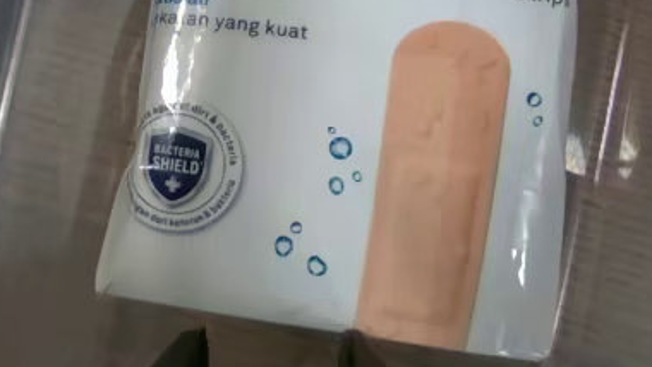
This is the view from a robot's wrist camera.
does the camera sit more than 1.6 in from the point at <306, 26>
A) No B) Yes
B
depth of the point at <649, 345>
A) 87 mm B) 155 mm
B
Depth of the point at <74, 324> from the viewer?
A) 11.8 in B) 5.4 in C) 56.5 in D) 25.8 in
B
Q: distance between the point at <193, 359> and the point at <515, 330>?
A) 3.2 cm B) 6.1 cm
B
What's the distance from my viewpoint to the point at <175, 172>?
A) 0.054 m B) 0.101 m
B
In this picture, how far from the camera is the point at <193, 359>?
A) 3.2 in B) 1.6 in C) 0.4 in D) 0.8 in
A
